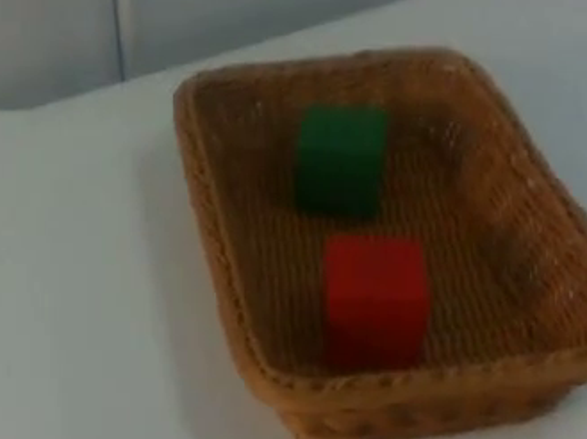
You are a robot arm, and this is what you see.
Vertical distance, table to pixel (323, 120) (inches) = 2.4
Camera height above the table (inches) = 16.6
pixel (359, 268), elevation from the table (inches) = 2.4
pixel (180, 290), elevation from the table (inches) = 0.0
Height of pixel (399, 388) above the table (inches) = 2.6
